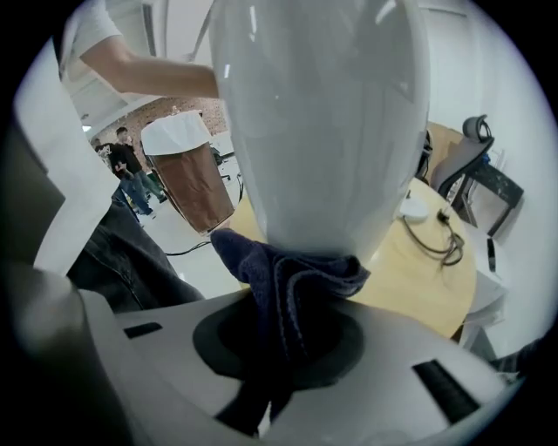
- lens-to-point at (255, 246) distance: 0.10 metres
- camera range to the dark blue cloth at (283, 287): 0.08 metres
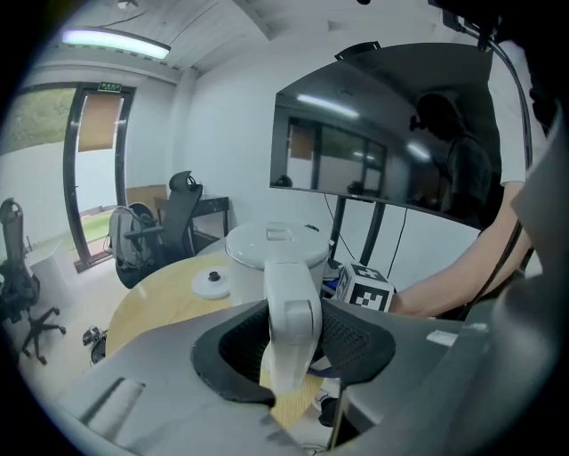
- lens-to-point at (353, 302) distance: 0.15 metres
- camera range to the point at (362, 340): 0.05 metres
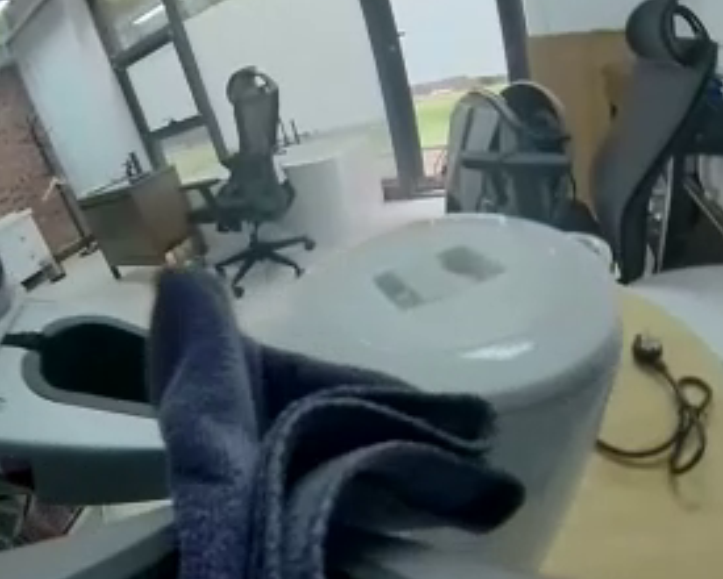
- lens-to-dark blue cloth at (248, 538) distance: 0.06 metres
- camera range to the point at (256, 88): 1.76 metres
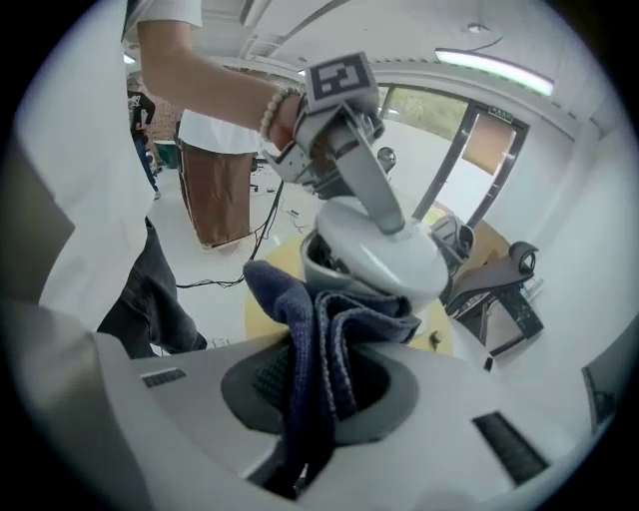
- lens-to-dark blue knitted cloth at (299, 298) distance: 0.09 metres
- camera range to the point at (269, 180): 2.62 metres
